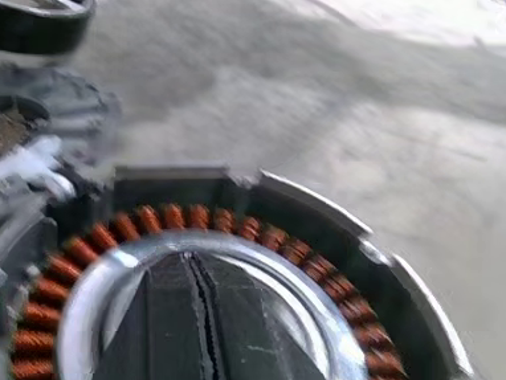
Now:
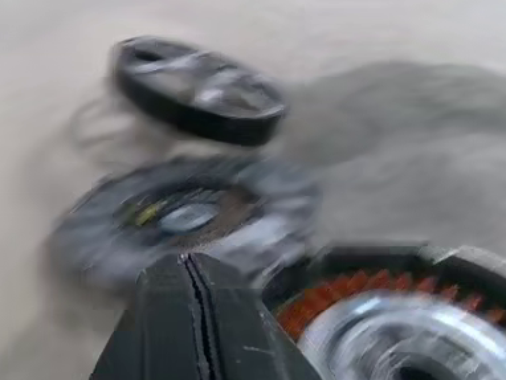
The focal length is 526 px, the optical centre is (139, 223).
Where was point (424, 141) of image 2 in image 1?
[252, 54]
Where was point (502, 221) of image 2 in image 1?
[320, 142]
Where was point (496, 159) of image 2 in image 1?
[320, 75]
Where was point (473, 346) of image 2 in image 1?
[268, 291]
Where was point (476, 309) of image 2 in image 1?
[276, 247]
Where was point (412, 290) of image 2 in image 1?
[210, 227]
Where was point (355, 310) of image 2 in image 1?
[140, 259]
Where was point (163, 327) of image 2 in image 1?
on the gripper
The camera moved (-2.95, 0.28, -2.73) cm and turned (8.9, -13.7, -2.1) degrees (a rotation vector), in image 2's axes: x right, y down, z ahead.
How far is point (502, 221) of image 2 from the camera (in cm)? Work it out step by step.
Match in image 1: (320, 142)
Lens distortion: too large to triangulate
Depth ≈ 20.5 cm
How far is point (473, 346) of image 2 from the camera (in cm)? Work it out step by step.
Match in image 1: (268, 291)
Lens distortion: too large to triangulate
Depth ≈ 12.9 cm
